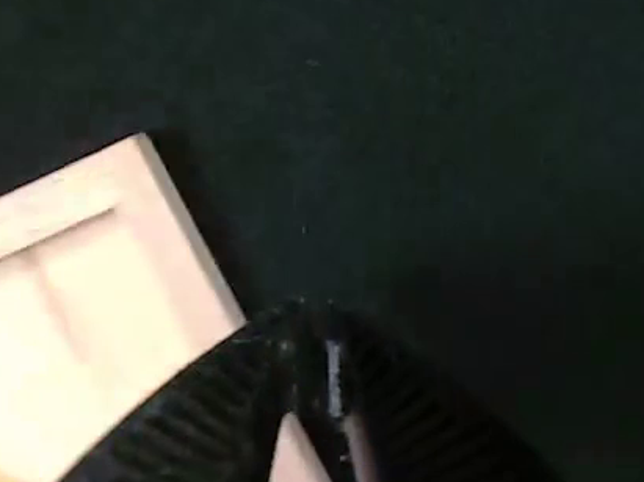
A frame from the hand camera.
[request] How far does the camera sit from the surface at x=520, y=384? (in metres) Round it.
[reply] It's 0.16 m away.
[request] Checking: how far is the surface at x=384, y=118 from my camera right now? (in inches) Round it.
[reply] It's roughly 6 in from the lens.
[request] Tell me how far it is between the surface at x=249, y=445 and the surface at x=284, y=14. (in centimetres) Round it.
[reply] About 8 cm.
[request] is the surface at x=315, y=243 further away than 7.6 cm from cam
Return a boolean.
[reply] True
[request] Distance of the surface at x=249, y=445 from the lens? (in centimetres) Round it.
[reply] Its depth is about 10 cm.
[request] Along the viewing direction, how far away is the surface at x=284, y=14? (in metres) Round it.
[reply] Around 0.14 m.
